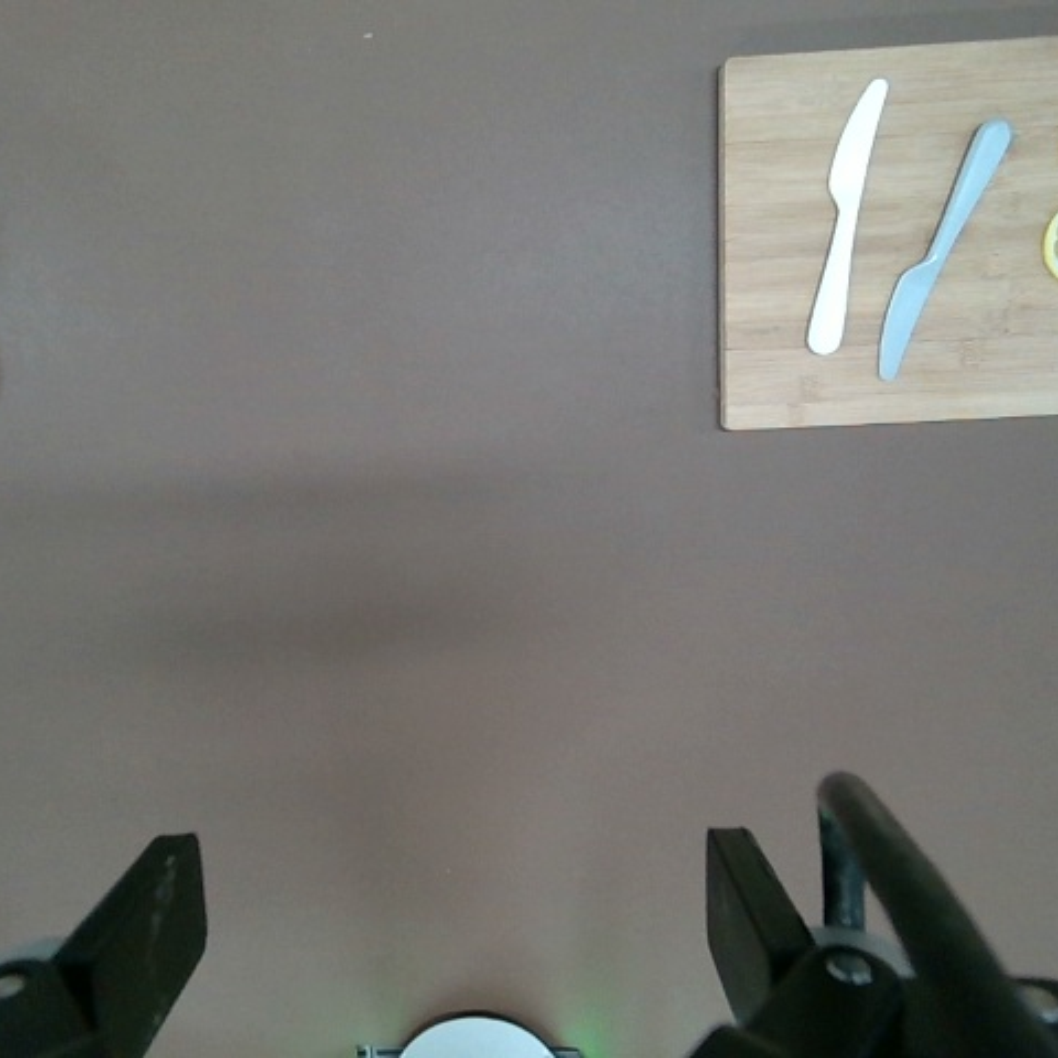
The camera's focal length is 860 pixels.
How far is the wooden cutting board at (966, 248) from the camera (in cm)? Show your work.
Actual span: about 23.9 cm
Opposite edges: (957, 45), (975, 417)
Apparent span = sqrt((975 - 957)^2 + (417 - 45)^2) = 372 px
Distance = focal length * actual span / apparent span = 860 * 23.9 / 372 = 55.3 cm
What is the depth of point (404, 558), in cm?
62.8
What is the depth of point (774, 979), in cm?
11.3
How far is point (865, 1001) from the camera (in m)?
0.10
